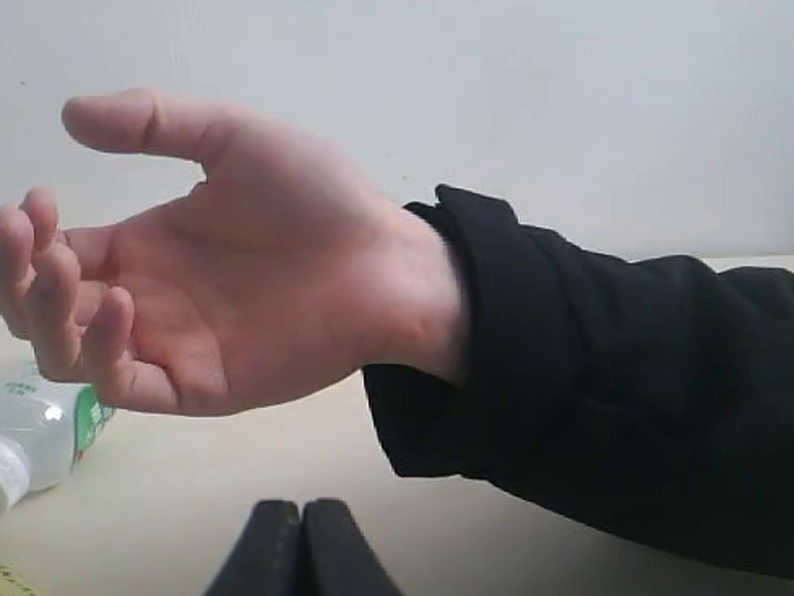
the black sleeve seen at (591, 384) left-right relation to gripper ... right
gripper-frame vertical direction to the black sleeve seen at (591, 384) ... down
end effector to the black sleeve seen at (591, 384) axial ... 13 centimetres
